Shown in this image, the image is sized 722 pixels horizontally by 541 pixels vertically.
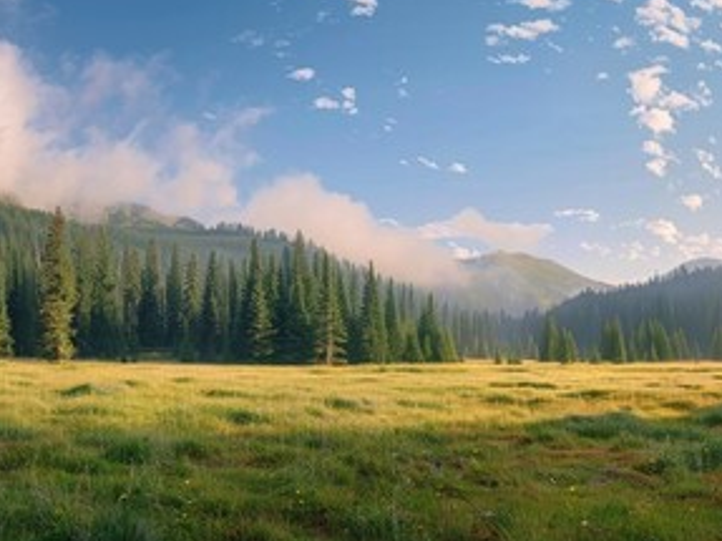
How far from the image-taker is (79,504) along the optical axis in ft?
35.8

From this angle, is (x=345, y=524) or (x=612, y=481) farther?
(x=612, y=481)

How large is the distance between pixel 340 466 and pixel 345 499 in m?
2.56

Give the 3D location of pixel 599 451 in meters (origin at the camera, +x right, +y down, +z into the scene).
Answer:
(5.02, 3.80, 17.45)

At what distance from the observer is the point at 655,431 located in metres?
20.0

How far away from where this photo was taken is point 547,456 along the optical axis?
54.6 feet

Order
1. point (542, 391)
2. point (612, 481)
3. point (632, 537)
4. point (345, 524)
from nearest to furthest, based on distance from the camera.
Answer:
point (632, 537)
point (345, 524)
point (612, 481)
point (542, 391)

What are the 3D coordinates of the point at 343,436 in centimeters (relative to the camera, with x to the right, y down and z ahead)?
(-28, 351, 1854)

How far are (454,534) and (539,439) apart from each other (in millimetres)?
10790

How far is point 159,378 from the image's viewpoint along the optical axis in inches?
1793

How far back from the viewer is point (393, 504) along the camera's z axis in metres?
10.7

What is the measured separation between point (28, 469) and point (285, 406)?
12.7 meters

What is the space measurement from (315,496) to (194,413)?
12.7 m

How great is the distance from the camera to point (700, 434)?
1919 centimetres

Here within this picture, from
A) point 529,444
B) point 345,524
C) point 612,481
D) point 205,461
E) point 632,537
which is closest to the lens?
point 632,537

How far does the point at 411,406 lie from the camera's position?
2895 centimetres

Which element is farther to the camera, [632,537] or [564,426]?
[564,426]

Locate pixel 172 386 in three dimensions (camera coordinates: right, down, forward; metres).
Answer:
(-7.63, 4.85, 38.12)

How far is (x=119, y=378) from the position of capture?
44298 millimetres

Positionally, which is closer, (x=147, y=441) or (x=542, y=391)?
(x=147, y=441)

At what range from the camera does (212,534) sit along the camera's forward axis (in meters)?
9.83

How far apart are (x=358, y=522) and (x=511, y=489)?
10.8ft

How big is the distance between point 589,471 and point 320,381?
3363 cm
